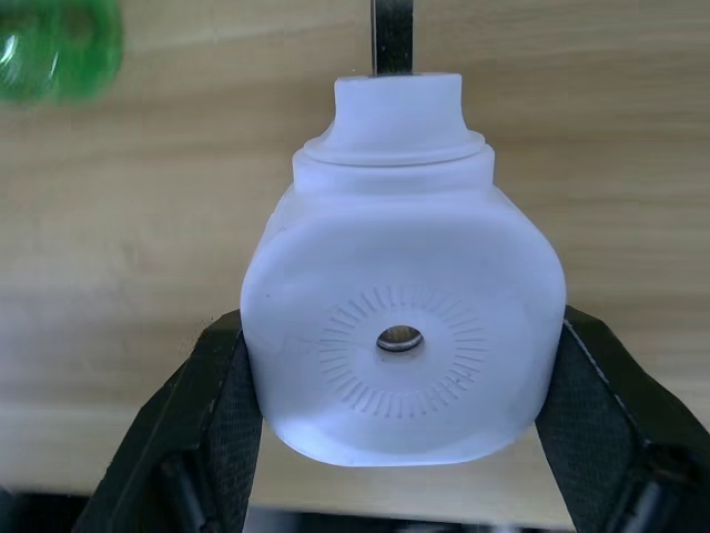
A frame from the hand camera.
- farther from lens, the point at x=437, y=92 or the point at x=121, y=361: the point at x=121, y=361
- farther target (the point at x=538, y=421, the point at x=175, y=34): the point at x=175, y=34
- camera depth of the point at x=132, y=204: 151 mm
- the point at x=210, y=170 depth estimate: 140 mm
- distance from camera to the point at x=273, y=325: 75 mm
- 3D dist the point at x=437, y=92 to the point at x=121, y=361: 173 mm
